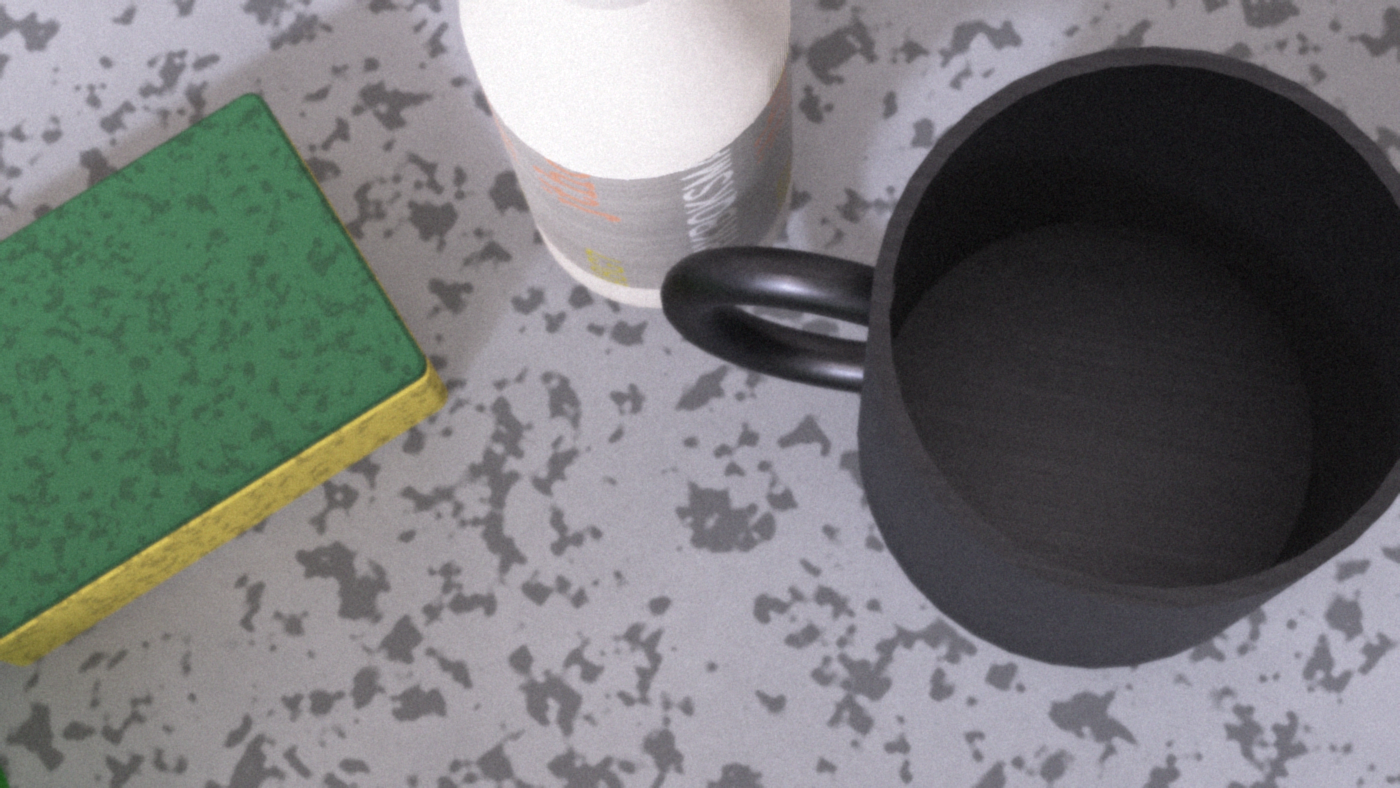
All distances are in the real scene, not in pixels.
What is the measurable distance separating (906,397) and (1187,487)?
0.056 m

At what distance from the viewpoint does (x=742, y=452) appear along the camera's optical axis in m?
0.476

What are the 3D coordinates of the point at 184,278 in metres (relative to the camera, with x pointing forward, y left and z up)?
(0.453, 0.095, 0.021)

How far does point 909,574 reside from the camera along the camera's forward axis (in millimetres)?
464

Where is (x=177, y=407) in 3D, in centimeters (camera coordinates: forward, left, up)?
(44.8, 9.5, -0.2)

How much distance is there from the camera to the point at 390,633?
472mm

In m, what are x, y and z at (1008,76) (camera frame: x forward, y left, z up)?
(0.490, -0.061, 0.063)

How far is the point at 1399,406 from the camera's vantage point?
1.294ft

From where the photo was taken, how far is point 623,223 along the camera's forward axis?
424mm

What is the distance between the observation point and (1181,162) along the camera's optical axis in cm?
43.4

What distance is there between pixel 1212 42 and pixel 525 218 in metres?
0.141

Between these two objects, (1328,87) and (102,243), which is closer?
(102,243)

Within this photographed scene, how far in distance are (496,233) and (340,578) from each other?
0.075 m

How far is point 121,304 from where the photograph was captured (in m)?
0.452

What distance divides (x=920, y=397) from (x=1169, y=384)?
4.8 cm

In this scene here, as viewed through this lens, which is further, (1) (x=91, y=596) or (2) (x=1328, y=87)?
(2) (x=1328, y=87)

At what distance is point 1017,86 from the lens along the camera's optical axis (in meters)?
0.390

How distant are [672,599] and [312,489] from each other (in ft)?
0.241

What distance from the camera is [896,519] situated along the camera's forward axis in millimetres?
433

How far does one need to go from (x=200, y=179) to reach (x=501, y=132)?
0.235 feet
